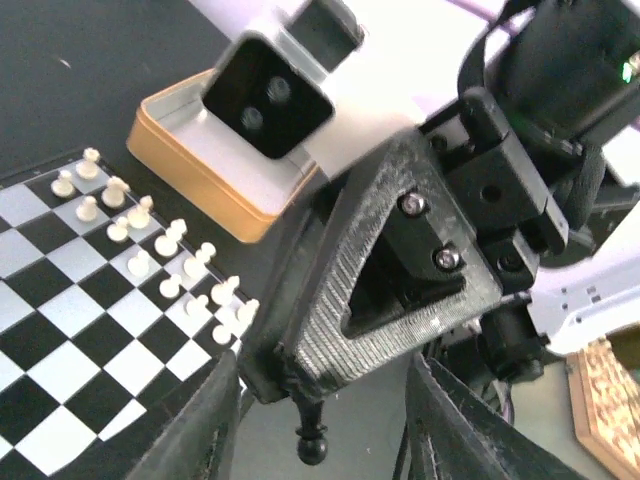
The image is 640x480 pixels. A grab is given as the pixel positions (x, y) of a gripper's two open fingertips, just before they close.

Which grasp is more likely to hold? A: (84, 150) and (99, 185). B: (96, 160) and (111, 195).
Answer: A

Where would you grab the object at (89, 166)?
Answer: [[80, 154], [94, 181]]

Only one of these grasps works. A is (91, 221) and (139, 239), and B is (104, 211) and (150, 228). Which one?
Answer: A

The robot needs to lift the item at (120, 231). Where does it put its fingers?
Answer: [[102, 215], [131, 244]]

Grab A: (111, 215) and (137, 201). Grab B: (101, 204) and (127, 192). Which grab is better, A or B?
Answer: B

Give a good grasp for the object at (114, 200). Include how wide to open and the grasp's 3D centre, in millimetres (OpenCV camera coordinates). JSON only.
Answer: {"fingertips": [[96, 193], [129, 199]], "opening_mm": 28, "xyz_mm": [-189, -42, 354]}

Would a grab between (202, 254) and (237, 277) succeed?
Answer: No

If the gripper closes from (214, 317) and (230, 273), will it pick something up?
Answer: Yes

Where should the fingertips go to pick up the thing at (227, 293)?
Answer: [[220, 321], [224, 268]]

